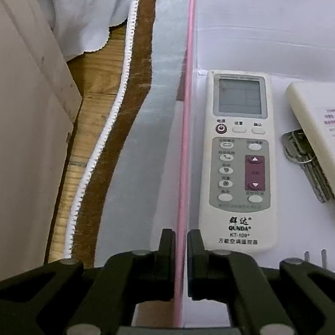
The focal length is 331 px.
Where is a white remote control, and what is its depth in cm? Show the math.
Position in the image: (239, 161)
Endpoints: (203, 160), (275, 164)
Size in pixels = sqrt((275 - 203)^2 + (164 - 160)^2) = 72 px
Physical size: about 4.9 cm
Distance from the camera = focal length * physical size / size in pixels = 331 * 4.9 / 72 = 22.5 cm
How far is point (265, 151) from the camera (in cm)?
22.2
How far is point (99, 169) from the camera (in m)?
0.241
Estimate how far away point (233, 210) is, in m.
0.205
